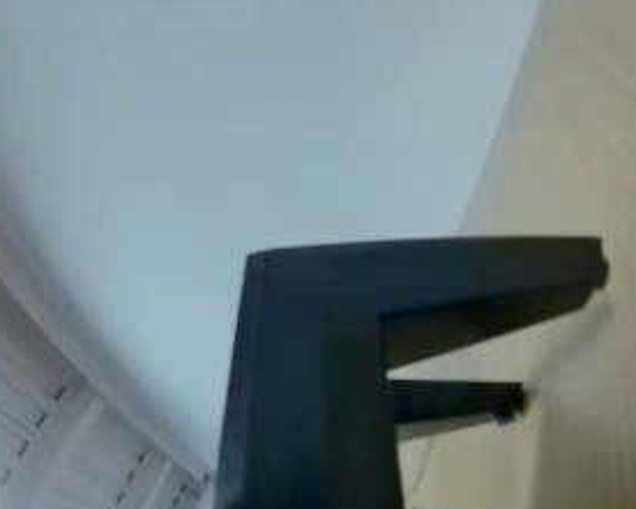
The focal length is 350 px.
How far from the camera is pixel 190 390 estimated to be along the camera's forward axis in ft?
5.520

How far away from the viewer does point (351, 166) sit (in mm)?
632

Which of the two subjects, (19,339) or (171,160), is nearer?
(171,160)

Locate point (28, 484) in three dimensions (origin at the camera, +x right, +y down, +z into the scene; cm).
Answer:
(-191.2, 132.4, 155.6)

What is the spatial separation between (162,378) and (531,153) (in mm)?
1904

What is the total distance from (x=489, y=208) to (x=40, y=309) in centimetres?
198.8

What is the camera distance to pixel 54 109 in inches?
30.19

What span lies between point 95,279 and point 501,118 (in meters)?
1.363

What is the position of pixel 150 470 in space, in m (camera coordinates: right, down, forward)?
(-1.824, 2.168, 3.008)

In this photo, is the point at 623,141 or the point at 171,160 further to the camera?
the point at 171,160

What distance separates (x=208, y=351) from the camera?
129.7 cm

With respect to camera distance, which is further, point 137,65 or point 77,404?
point 77,404

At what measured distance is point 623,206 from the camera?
11.4 cm

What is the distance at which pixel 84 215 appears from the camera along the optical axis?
3.289ft

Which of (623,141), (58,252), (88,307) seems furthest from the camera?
(88,307)

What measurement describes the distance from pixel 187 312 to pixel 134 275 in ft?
0.711

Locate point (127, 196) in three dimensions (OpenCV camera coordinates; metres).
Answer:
(-0.493, -0.167, 0.885)

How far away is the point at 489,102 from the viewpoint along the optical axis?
0.478 m

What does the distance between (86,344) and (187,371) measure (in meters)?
0.783

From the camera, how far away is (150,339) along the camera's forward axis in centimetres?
140.4

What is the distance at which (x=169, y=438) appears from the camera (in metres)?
2.842

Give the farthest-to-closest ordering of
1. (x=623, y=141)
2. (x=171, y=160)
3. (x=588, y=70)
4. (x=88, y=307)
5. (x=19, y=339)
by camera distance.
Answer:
1. (x=19, y=339)
2. (x=88, y=307)
3. (x=171, y=160)
4. (x=588, y=70)
5. (x=623, y=141)

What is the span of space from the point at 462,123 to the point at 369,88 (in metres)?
0.148
